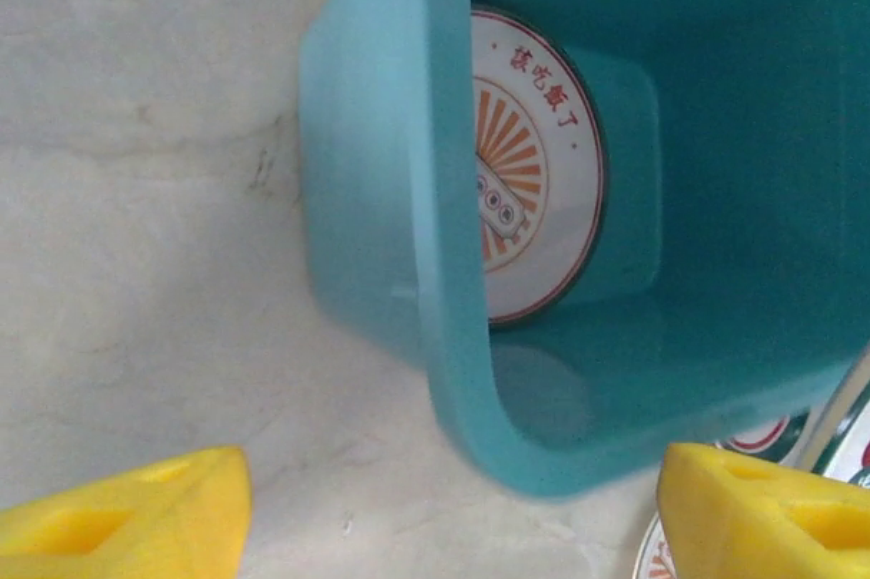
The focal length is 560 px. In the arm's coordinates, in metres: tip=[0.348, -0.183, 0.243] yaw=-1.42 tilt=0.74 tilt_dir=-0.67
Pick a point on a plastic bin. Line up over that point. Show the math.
Plastic bin: pixel (741, 46)
Where the gripper would land: (202, 341)
Offset right in the picture ≈ 0.318 m
Offset up in the picture ≈ 0.185 m
Picture right, in the arm's axes = (cos(yaw), sin(yaw)) = (cos(-1.42), sin(-1.42)) = (0.150, -0.989)
Picture up, in the arm's axes = (-sin(yaw), cos(yaw)) = (0.989, 0.150)
Move = offset right · picture right + offset up · picture up = 0.318 · (0.150, -0.989) + 0.185 · (0.989, 0.150) = (0.231, -0.287) m
Target = tip + move = (0.348, -0.183) + (0.231, -0.287) = (0.579, -0.470) m
Distance to move = √(0.231² + (-0.287)²) = 0.368 m
Already lined up (within 0.02 m)? 0.368 ≥ 0.02, so no
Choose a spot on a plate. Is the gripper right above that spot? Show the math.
Plate: pixel (541, 167)
Where the gripper would land: (202, 341)
Offset right in the picture ≈ 0.182 m
Offset up in the picture ≈ 0.097 m
Picture right, in the arm's axes = (cos(yaw), sin(yaw)) = (cos(-1.42), sin(-1.42)) = (0.150, -0.989)
Picture up, in the arm's axes = (-sin(yaw), cos(yaw)) = (0.989, 0.150)
Move = offset right · picture right + offset up · picture up = 0.182 · (0.150, -0.989) + 0.097 · (0.989, 0.150) = (0.123, -0.165) m
Target = tip + move = (0.348, -0.183) + (0.123, -0.165) = (0.471, -0.348) m
Distance to move = √(0.123² + (-0.165)²) = 0.206 m
Lined up (within 0.02 m)? 0.206 ≥ 0.02, so no
